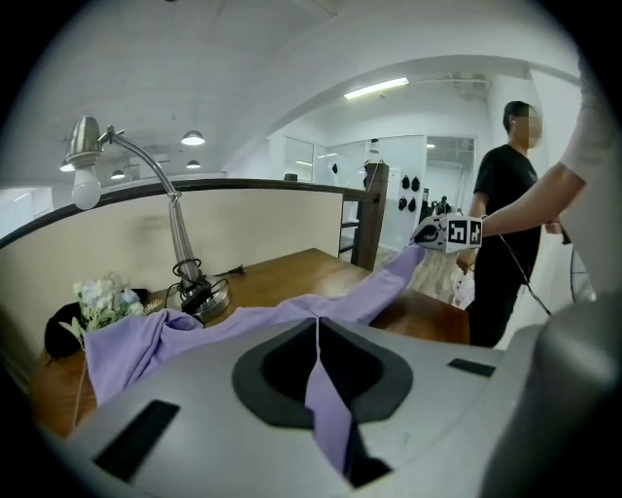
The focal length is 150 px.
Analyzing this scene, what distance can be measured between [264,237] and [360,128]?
371.4 centimetres

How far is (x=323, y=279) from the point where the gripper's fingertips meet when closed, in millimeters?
314

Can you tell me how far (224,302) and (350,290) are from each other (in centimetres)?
30.8

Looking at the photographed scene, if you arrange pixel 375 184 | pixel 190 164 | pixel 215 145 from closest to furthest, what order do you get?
pixel 375 184, pixel 215 145, pixel 190 164

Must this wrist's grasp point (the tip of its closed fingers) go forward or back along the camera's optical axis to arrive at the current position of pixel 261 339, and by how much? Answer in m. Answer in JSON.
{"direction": "back", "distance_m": 0.039}

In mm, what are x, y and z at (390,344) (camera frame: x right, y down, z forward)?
(39, 51, 63)

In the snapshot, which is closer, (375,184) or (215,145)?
(375,184)

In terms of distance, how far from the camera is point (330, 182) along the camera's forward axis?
12.183ft

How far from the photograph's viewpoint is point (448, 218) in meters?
0.284

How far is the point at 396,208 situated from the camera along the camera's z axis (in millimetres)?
2722

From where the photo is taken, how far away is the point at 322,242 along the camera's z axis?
691 mm

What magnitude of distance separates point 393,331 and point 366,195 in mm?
962

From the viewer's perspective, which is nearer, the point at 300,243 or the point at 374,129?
the point at 300,243

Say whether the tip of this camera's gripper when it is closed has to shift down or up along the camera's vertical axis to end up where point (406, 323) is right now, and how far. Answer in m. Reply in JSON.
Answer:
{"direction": "down", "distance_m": 0.108}

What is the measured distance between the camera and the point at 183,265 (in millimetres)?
232

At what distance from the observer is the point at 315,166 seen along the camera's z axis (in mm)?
3549

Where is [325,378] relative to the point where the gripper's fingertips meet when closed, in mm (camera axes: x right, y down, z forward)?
(6, 127, 50)

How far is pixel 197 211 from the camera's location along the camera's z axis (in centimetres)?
32.4

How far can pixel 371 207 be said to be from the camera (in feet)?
3.711

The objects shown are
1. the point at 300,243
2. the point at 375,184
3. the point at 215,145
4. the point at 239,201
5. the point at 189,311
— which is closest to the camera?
the point at 189,311

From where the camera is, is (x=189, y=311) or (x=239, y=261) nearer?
(x=189, y=311)

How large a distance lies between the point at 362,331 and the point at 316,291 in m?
0.295

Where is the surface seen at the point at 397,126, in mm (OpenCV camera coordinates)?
(1655, -2419, 2223)

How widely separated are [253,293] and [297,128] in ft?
12.470

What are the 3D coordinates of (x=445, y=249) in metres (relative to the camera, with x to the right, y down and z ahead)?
(0.331, 0.006, 0.299)

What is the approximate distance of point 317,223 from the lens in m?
0.637

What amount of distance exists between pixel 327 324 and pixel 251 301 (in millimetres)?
280
